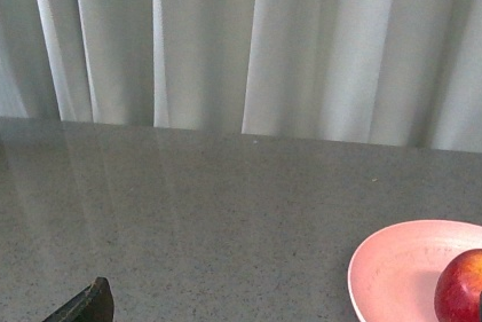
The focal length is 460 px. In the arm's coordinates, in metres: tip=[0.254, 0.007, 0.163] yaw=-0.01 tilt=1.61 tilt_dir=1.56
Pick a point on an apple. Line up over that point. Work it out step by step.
Apple: pixel (477, 268)
Where the gripper would land: below the image
Error right in the image ≈ 0.180 m
Error up in the image ≈ 0.221 m
Image right, in the arm's axes = (cos(yaw), sin(yaw)) = (cos(-0.01), sin(-0.01)) = (1.000, -0.010)
Image up, in the arm's axes = (-sin(yaw), cos(yaw)) = (0.010, 1.000)
Move = error right × image right + error up × image up = 0.180 × (1.000, -0.010) + 0.221 × (0.010, 1.000) = (0.182, 0.219) m
Target = tip + move = (0.254, 0.007) + (0.182, 0.219) = (0.436, 0.226) m
Length of the move = √(0.182² + 0.219²) = 0.285 m
Lined up already (within 0.02 m)? 0.285 ≥ 0.02, so no
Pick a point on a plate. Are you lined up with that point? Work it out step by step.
Plate: pixel (396, 266)
Where the gripper would land: below the image
Error right in the image ≈ 0.149 m
Error up in the image ≈ 0.308 m
Image right, in the arm's axes = (cos(yaw), sin(yaw)) = (cos(-0.01), sin(-0.01)) = (1.000, -0.010)
Image up, in the arm's axes = (-sin(yaw), cos(yaw)) = (0.010, 1.000)
Move = error right × image right + error up × image up = 0.149 × (1.000, -0.010) + 0.308 × (0.010, 1.000) = (0.152, 0.307) m
Target = tip + move = (0.254, 0.007) + (0.152, 0.307) = (0.406, 0.314) m
Length of the move = √(0.152² + 0.307²) = 0.343 m
Lined up (within 0.02 m)? 0.343 ≥ 0.02, so no
